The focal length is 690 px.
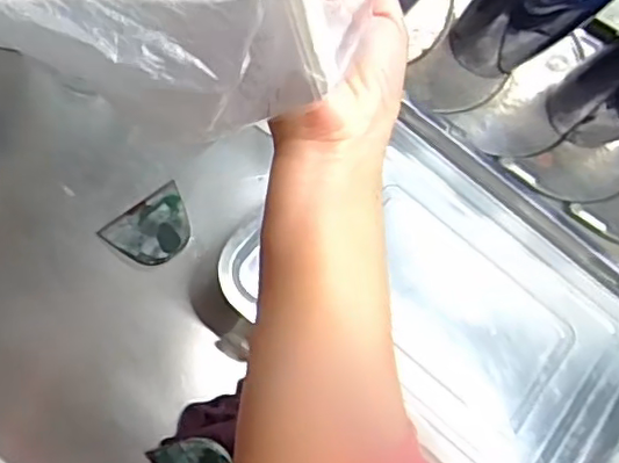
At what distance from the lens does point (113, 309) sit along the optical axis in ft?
1.951

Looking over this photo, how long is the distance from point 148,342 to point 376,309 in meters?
0.325

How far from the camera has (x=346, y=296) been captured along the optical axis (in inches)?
12.43

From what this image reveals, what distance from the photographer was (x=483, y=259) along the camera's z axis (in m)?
0.650

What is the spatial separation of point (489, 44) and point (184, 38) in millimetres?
495

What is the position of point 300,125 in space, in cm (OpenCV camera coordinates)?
(-0.6, -4.7, 30.7)

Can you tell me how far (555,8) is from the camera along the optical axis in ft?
1.995

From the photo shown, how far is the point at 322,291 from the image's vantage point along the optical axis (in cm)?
31.2

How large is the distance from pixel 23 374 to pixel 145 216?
174 mm

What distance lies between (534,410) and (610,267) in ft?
0.484

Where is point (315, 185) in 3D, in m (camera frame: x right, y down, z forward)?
(0.000, -0.021, 0.310)

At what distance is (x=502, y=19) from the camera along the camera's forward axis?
26.18 inches

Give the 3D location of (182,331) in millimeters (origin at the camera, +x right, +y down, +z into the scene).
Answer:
(-115, 87, 604)

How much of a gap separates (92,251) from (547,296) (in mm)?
399

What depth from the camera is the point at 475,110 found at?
27.96 inches

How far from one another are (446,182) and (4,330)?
41.4 centimetres

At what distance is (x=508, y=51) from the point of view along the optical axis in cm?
69.1

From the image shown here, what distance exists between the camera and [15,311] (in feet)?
1.878
